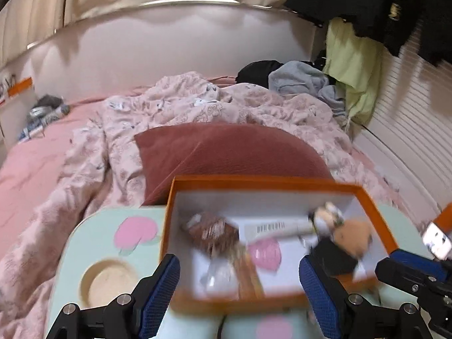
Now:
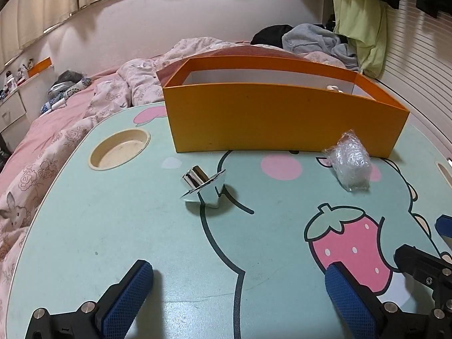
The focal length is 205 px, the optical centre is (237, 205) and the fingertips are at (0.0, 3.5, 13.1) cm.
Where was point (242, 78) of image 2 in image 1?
[232, 206]
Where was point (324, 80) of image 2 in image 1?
[321, 199]
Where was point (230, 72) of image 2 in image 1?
[219, 196]
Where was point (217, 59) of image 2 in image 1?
[207, 182]
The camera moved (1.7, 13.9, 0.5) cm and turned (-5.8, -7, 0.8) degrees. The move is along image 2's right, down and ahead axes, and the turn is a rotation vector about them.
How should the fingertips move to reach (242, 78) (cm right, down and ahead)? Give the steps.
Same point in image 1: (232, 206)
Lens distortion: too large to triangulate
Depth by eye ≈ 23.4 cm
Right of the camera ≈ 0.7 cm
Down from the camera ≈ -16.9 cm
Offset = (right, down, depth) − fingertips = (0.7, -16.9, 23.4) − (0.0, 3.5, 13.1) = (0.7, -20.4, 10.3) cm
Between the fingers? no
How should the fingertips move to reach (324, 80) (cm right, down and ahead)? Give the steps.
Same point in image 1: (321, 199)
Lens distortion: too large to triangulate
Depth by eye ≈ 22.9 cm
Right of the camera ≈ 12.1 cm
Down from the camera ≈ -17.5 cm
Offset = (right, down, depth) − fingertips = (12.1, -17.5, 22.9) − (0.0, 3.5, 13.1) = (12.1, -21.0, 9.8) cm
Between the fingers? no
